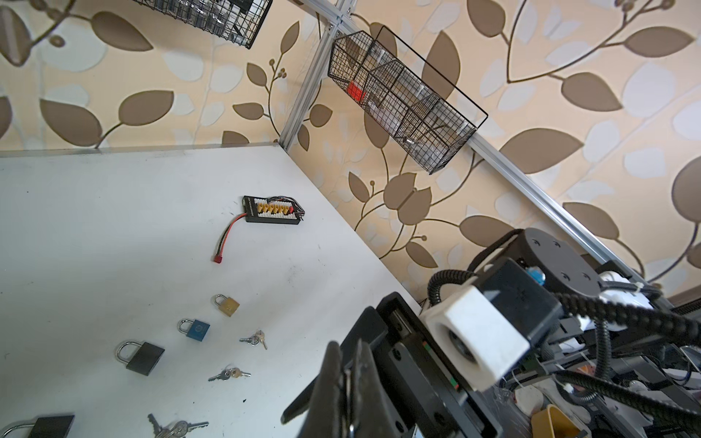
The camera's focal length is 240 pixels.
the gold padlock at (227, 306) depth estimate	0.431 metres
the blue padlock at (195, 333) camera distance	0.380 metres
camera depth of the side basket at (429, 128)	0.564 metres
the side basket at (429, 128) physical width	0.202 metres
